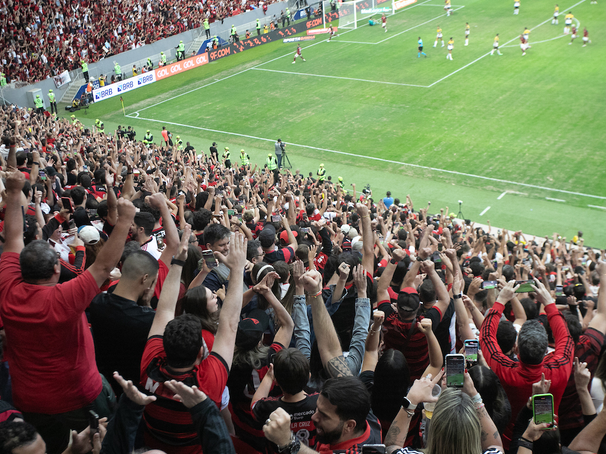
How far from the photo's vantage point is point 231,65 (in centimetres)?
4166

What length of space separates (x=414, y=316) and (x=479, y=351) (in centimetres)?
62

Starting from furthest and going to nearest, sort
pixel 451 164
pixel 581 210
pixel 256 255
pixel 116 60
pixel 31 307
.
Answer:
pixel 116 60 → pixel 451 164 → pixel 581 210 → pixel 256 255 → pixel 31 307

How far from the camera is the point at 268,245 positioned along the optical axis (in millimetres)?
7061

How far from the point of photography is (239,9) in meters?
49.6

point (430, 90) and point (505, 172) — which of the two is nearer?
point (505, 172)

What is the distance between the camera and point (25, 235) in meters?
6.30

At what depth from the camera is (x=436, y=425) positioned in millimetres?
3081

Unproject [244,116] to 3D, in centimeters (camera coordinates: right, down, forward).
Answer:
(-327, -624, 3258)

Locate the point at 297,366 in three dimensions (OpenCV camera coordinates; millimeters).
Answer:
(-31, 876, 3607)

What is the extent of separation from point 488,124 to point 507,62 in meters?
10.0

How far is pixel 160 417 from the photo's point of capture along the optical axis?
357 centimetres

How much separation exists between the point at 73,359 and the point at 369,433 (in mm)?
2050

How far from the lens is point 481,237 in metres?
15.5

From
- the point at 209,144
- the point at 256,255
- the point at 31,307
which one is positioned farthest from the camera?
the point at 209,144

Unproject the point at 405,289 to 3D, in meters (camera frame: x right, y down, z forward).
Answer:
(1.02, 0.63, 5.70)

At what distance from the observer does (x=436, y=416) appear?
312 centimetres

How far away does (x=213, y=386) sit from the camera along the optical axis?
3623 mm

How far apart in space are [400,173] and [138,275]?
20.8 m

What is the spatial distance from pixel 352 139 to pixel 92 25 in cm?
2374

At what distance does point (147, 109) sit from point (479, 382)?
3315cm

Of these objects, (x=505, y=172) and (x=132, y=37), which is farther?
(x=132, y=37)

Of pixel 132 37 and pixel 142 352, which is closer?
pixel 142 352
